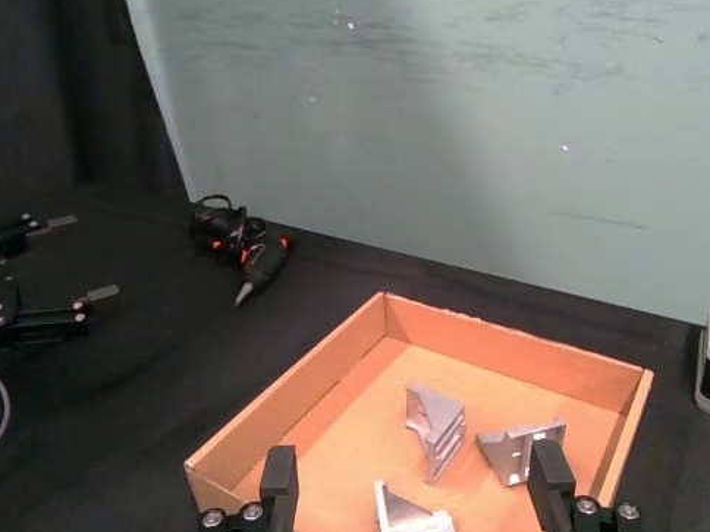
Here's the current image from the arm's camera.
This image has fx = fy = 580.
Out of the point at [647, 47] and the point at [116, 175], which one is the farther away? point at [116, 175]
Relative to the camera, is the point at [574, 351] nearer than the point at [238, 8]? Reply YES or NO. YES
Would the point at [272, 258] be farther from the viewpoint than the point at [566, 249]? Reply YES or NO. NO
